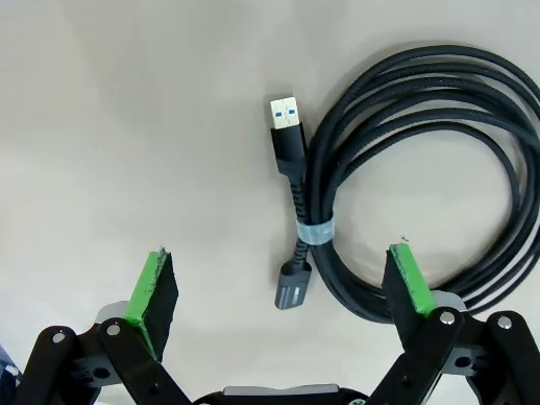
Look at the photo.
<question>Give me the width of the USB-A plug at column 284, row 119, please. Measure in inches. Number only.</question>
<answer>0.5</answer>
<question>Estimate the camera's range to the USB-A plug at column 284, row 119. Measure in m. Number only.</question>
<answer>0.164</answer>
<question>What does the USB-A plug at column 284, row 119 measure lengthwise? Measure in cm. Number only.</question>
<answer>3.8</answer>
